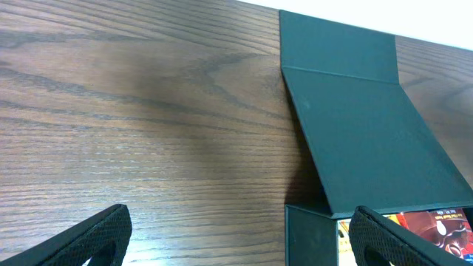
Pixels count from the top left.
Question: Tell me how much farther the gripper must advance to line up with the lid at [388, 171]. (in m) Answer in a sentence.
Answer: Only counting the approach direction, the lid is forward of the fingertip plane by 0.132 m.

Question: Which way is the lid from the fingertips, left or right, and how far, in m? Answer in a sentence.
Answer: The off-center distance of the lid from the gripper centerline is 0.154 m to the right.

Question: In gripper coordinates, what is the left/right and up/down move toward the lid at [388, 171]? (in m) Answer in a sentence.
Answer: It's 0.154 m to the right and 0.070 m down in the gripper's frame.

